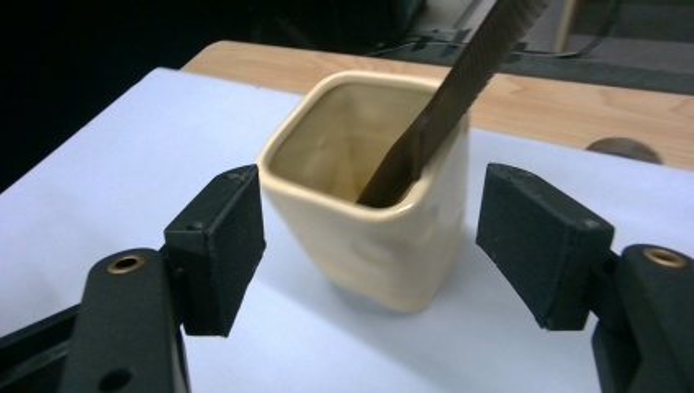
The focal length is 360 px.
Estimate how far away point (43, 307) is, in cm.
28.4
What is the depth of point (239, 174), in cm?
9.8
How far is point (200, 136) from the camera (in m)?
0.372
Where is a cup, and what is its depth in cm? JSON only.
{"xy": [382, 249], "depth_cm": 14.6}
